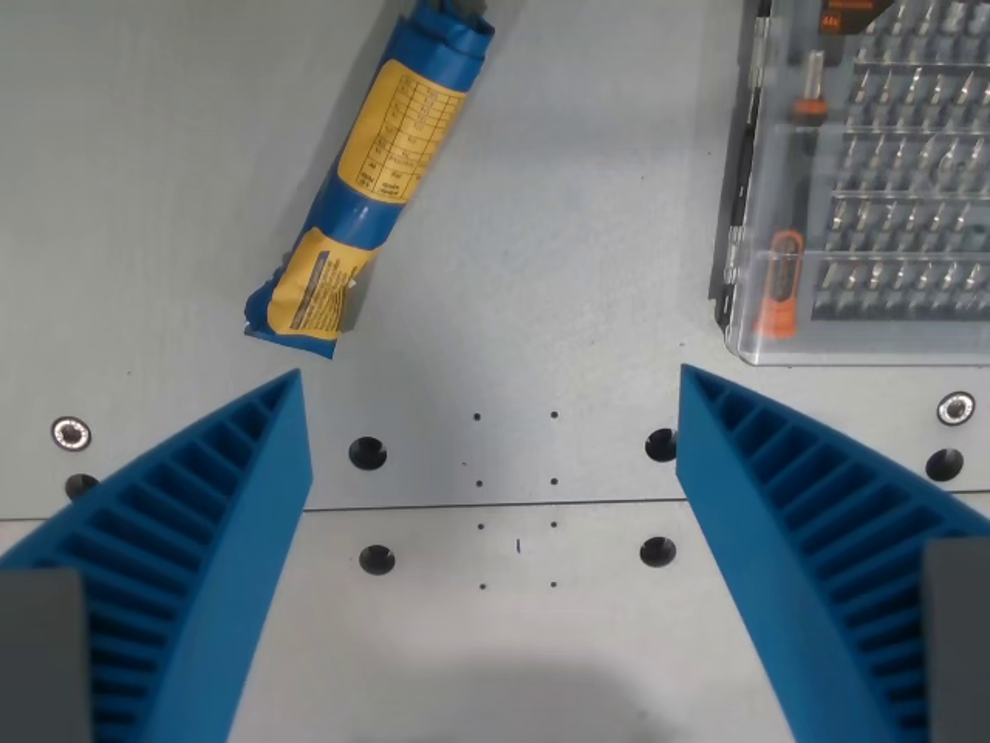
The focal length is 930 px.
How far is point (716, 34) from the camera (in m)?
0.367
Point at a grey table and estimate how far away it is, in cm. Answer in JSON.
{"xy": [559, 249], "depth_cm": 40.5}
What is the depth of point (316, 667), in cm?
50.5
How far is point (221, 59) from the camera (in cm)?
36.7
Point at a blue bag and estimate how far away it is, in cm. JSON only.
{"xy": [375, 178], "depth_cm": 35.3}
